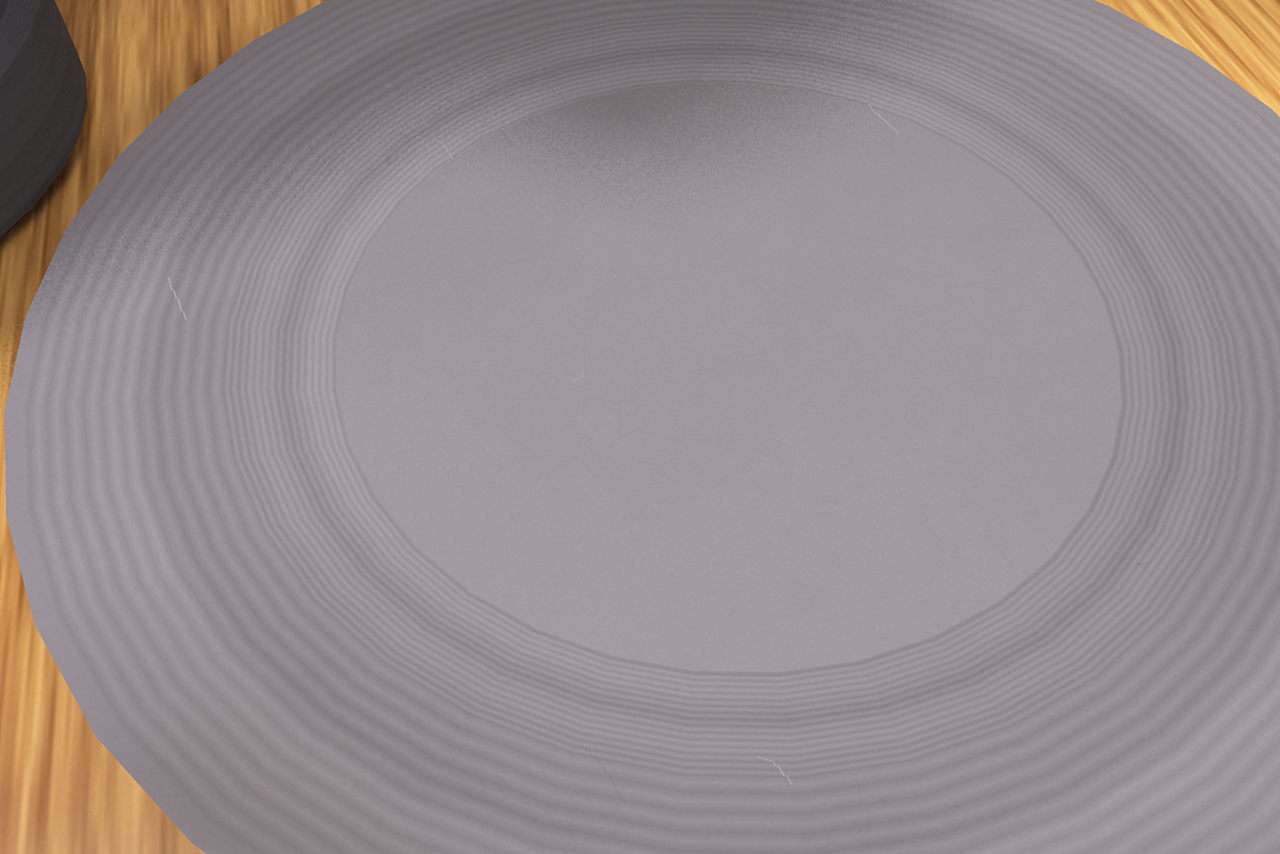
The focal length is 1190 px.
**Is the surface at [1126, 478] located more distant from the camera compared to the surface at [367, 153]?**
no

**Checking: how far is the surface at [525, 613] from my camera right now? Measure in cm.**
19.4 cm

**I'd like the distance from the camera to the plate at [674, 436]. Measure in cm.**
21.6 cm

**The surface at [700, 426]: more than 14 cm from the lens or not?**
yes

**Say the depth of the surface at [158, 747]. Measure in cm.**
17.0 cm

